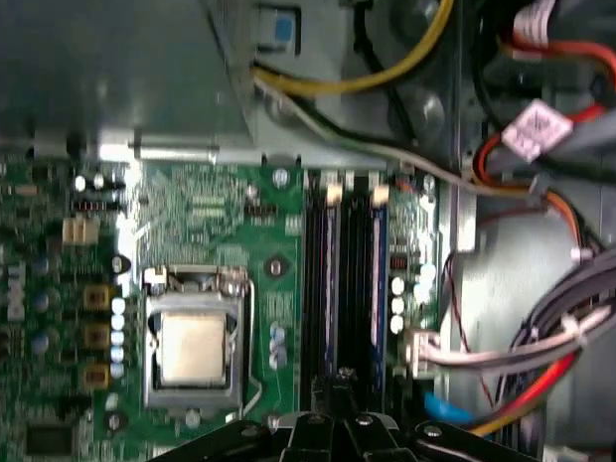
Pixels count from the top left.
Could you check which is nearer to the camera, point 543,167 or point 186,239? Point 543,167
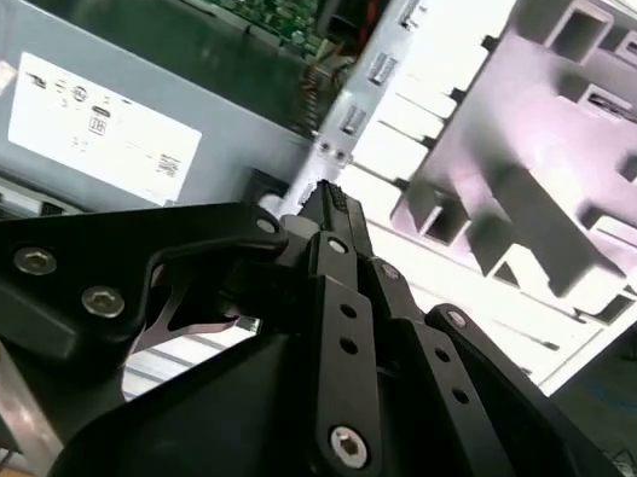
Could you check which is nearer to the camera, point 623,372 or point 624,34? Point 624,34
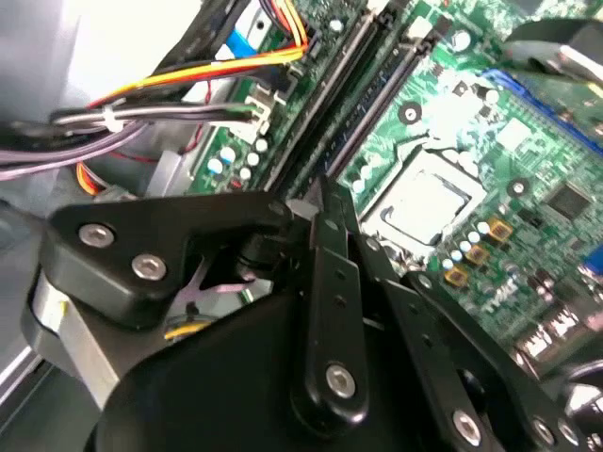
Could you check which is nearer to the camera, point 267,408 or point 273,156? Point 267,408
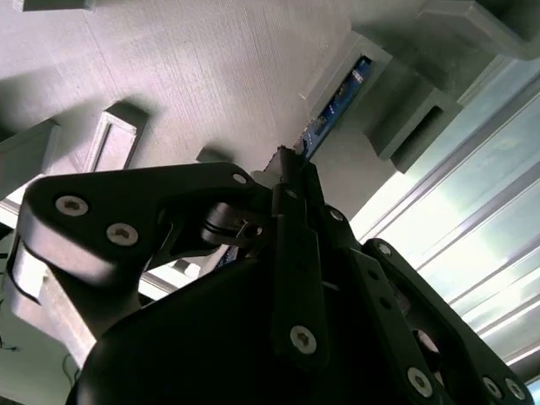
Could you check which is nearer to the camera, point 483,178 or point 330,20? Point 330,20
